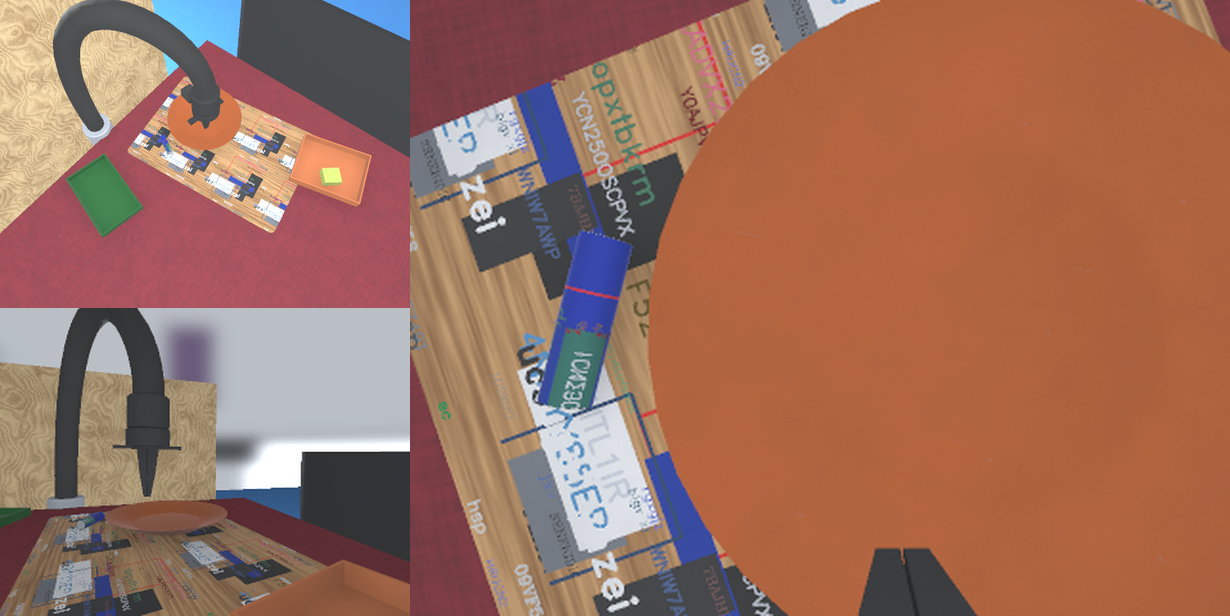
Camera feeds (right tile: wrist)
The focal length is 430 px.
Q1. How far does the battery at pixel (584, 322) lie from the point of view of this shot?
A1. 161 millimetres

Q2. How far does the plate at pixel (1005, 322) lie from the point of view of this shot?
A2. 157 millimetres

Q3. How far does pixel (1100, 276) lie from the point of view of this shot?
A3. 154 millimetres

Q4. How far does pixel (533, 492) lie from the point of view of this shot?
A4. 177 millimetres

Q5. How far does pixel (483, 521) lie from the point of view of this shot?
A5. 179 millimetres

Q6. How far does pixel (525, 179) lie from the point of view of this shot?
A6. 186 millimetres

